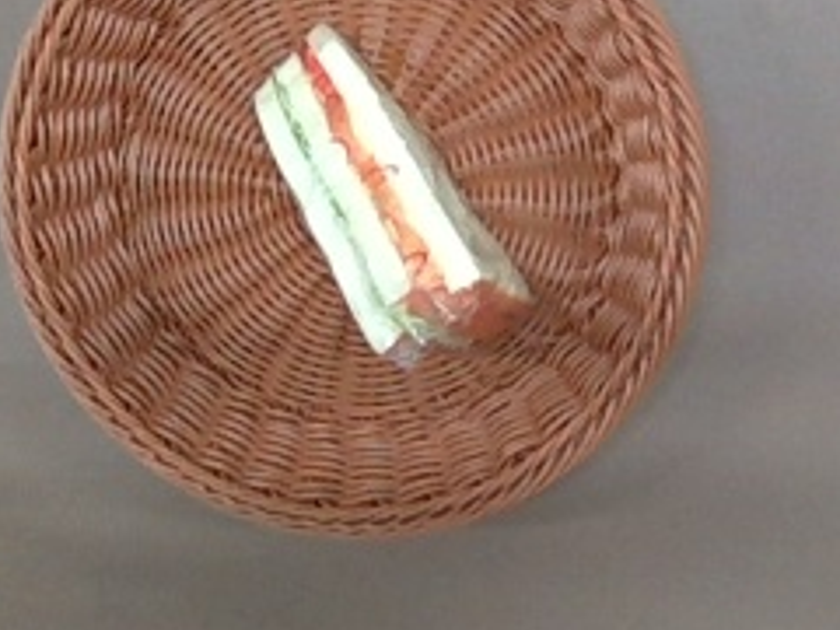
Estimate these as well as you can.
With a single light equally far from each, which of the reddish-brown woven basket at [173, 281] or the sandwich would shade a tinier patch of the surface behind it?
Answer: the sandwich
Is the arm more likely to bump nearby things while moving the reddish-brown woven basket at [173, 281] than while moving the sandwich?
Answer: yes
